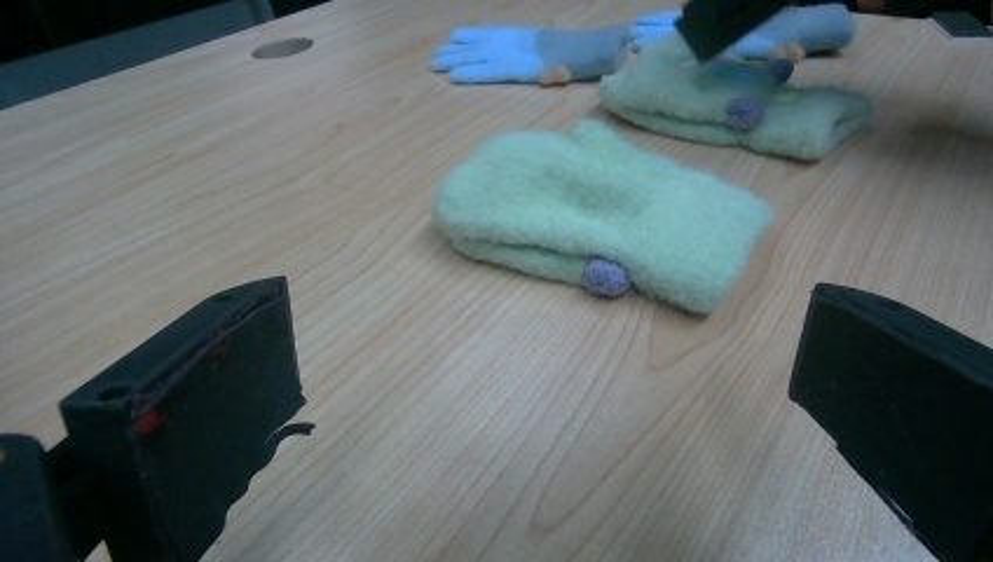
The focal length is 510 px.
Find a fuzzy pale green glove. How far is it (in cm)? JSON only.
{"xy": [717, 101], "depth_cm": 23.8}
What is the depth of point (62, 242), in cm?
22.9
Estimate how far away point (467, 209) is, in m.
0.185
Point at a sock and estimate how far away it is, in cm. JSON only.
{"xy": [577, 209], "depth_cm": 18.4}
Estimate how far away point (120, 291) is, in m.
0.199
